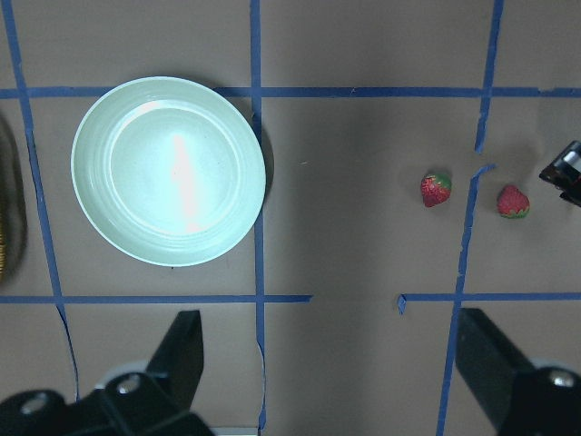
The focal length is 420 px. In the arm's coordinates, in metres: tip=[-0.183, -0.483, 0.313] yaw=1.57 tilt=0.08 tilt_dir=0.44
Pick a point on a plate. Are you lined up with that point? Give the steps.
Plate: pixel (168, 163)
Going straight down, the gripper lands at: (304, 172)
Offset right in the image ≈ -0.144 m
Offset up in the image ≈ 0.015 m
Image right, in the arm's axes = (cos(yaw), sin(yaw)) = (cos(1.57), sin(1.57)) = (0.001, 1.000)
Image up, in the arm's axes = (-sin(yaw), cos(yaw)) = (-1.000, 0.001)
Move = offset right * image right + offset up * image up = -0.144 * (0.001, 1.000) + 0.015 * (-1.000, 0.001) = (-0.015, -0.144) m
New position = tip + move = (-0.183, -0.483) + (-0.015, -0.144) = (-0.198, -0.627) m
Distance to move = sqrt((-0.015)^2 + (-0.144)^2) = 0.145 m
Lined up (within 0.02 m)? 0.145 >= 0.02, so no
